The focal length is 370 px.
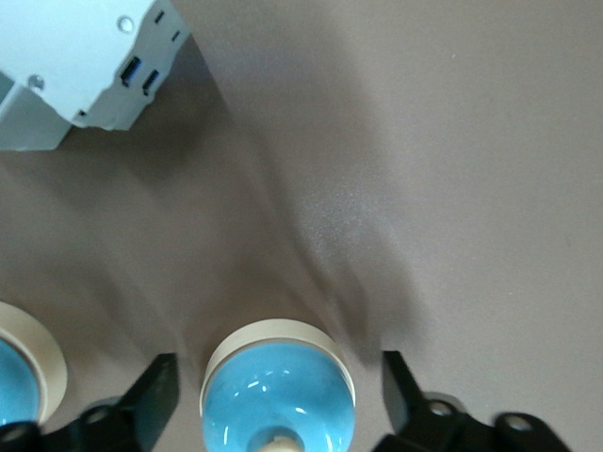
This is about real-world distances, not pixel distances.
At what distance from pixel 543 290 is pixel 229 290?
5.33 inches

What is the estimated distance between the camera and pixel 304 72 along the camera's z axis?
0.434 ft

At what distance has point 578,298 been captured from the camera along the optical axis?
161 mm

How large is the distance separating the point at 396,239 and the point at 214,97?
0.09 m

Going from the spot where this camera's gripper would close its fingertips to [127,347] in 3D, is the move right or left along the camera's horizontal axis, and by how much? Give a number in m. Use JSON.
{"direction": "left", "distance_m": 0.062}

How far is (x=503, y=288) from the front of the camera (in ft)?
0.51

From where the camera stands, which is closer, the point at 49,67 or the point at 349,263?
the point at 49,67

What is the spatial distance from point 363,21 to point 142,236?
11.5 cm

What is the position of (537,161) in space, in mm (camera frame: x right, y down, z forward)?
(94, -27, 146)

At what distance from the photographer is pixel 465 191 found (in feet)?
0.48

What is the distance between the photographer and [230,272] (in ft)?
0.48

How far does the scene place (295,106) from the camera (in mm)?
134

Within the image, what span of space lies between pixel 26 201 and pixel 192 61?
0.265ft

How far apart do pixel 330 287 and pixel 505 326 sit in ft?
0.27

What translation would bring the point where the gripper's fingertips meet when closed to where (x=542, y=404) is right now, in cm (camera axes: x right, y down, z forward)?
(12.4, 2.4, 0.7)

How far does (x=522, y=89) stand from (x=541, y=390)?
0.445ft

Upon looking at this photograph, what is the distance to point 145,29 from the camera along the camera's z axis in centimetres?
9.9

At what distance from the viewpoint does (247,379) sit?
0.410 ft

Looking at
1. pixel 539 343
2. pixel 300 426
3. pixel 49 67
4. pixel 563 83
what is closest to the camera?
pixel 49 67

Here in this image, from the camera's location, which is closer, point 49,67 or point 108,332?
point 49,67

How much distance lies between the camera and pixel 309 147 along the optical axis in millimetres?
138

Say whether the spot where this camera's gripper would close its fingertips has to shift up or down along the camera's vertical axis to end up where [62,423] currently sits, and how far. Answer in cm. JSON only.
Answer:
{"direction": "down", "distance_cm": 2.4}

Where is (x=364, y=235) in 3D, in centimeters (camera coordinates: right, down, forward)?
(2.4, 0.3, 14.7)

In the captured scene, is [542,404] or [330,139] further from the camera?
[542,404]

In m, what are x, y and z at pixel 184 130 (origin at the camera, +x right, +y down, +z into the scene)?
(-0.044, -0.036, 0.133)

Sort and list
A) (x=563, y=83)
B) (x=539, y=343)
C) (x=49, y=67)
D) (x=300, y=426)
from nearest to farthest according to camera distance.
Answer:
(x=49, y=67), (x=300, y=426), (x=563, y=83), (x=539, y=343)

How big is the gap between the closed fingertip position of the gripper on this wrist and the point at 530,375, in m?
0.12
